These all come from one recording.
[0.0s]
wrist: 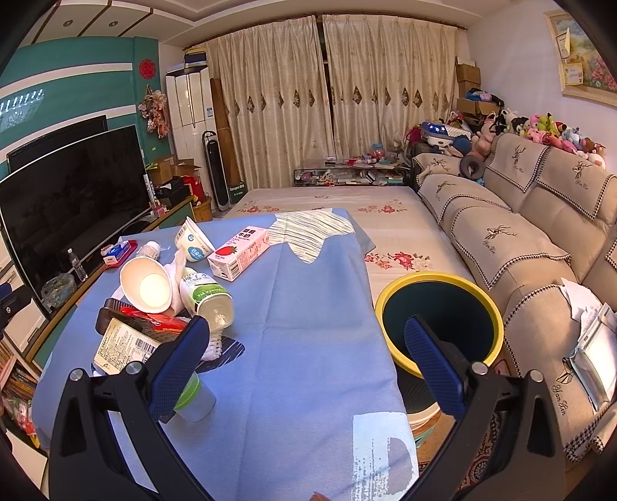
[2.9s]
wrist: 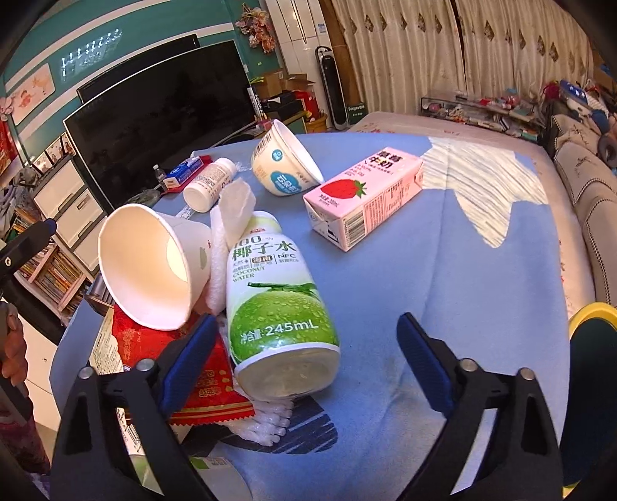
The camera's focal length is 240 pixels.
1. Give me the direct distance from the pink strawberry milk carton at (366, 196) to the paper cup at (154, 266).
about 16 cm
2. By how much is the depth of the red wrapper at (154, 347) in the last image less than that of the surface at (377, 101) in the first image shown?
215 cm
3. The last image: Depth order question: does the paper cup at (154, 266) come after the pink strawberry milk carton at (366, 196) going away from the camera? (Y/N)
N
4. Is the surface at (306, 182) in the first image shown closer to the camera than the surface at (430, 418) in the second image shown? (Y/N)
N
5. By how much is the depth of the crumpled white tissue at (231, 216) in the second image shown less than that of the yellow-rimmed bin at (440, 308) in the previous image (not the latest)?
27 cm
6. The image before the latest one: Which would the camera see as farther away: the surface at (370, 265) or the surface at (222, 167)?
the surface at (222, 167)
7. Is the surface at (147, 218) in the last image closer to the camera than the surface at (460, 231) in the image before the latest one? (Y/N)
Y
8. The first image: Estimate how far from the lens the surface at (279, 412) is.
about 20 cm
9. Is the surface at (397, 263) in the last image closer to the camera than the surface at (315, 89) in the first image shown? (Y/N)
Y
